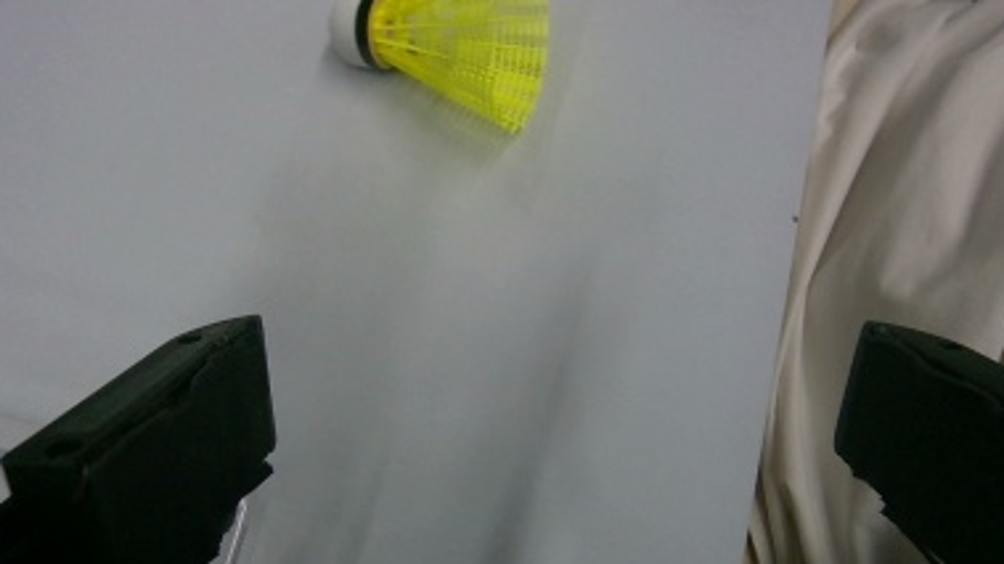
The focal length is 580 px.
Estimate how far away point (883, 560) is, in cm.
21.3
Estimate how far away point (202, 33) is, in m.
0.236
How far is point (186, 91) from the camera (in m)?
0.230
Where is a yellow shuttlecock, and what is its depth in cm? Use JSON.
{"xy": [467, 46], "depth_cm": 20.3}
